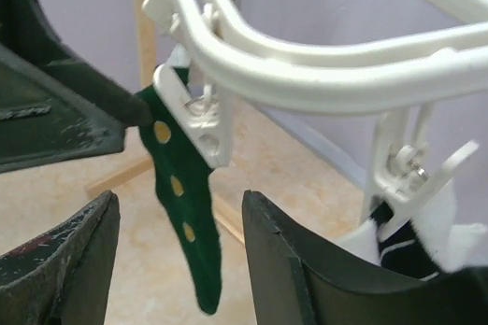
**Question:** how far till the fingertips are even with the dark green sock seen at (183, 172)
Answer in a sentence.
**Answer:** Looking down the gripper's axis, the fingertips are behind the dark green sock seen at (183, 172) by 8.1 centimeters.

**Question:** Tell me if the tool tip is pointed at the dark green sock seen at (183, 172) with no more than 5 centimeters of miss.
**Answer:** no

